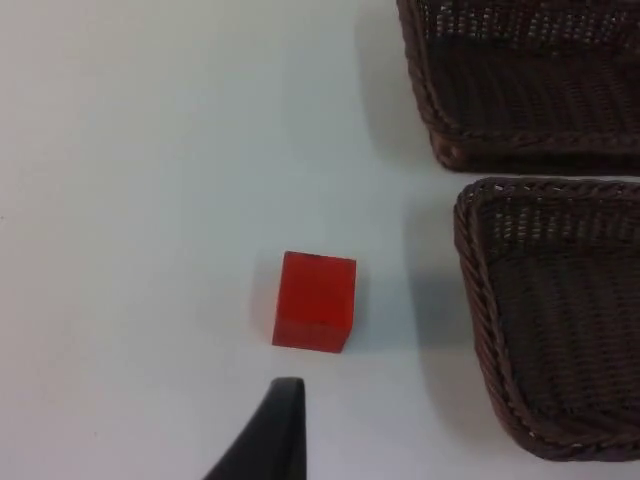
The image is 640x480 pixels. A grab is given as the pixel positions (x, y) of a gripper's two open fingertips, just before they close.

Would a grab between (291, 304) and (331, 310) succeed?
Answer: No

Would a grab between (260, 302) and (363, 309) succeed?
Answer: Yes

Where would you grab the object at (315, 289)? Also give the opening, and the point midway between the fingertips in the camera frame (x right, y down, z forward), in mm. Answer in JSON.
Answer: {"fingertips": [[260, 300], [362, 314]], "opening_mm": 71, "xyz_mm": [-9, 38, 419]}

